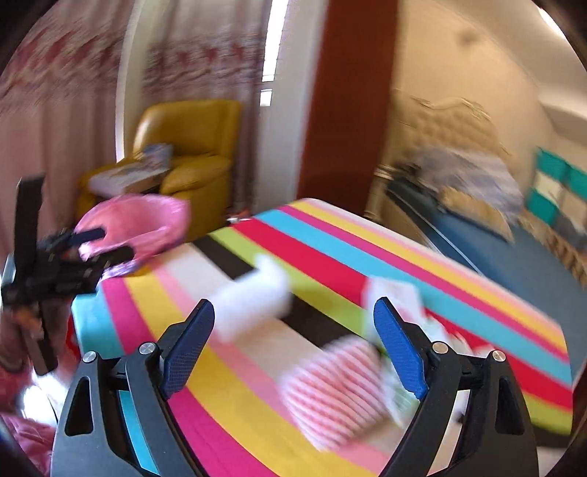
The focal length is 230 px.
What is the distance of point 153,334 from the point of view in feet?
0.67

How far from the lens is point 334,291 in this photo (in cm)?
30.8

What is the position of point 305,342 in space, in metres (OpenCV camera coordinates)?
(0.013, 0.114, 0.230)

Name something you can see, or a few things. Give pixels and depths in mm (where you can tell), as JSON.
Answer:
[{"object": "white wad", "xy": [253, 301], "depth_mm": 226}, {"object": "pink foam net", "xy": [330, 386]}, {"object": "table", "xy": [330, 257], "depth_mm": 379}]

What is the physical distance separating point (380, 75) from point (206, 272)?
731mm

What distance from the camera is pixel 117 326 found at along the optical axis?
0.651ft

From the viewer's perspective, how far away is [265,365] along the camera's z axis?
20.0 centimetres

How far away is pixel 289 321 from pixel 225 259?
0.15m

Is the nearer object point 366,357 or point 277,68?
point 366,357

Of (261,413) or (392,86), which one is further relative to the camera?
(392,86)

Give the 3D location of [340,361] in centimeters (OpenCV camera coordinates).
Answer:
(3.7, 9.7, 15.7)

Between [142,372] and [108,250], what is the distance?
0.17 meters

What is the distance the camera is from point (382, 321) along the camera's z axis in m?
0.10

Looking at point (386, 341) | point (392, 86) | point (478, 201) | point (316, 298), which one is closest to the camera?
point (386, 341)

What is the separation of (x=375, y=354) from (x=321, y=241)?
10.85 inches

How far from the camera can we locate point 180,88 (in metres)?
1.39

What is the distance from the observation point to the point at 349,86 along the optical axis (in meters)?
0.57

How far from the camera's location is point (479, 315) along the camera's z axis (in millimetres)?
269
